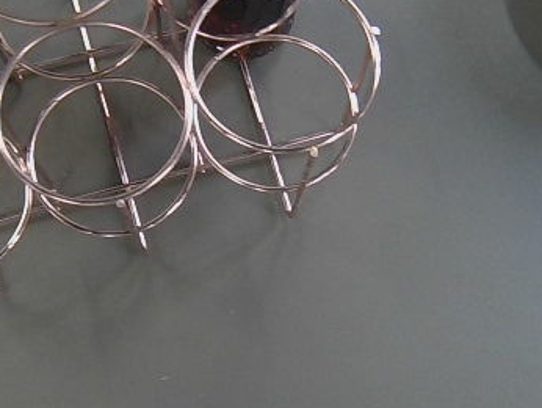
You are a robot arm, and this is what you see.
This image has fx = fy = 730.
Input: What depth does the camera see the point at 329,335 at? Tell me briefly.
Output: Looks like 416 mm.
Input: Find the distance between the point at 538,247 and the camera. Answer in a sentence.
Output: Its depth is about 438 mm.
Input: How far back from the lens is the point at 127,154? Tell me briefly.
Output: Maybe 439 mm.
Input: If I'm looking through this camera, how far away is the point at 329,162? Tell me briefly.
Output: Estimated at 446 mm.
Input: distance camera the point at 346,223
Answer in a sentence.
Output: It's roughly 435 mm from the lens.
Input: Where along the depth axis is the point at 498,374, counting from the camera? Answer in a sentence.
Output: The camera is 415 mm from the point at 498,374.
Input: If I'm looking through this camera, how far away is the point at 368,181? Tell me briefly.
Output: About 443 mm from the camera.
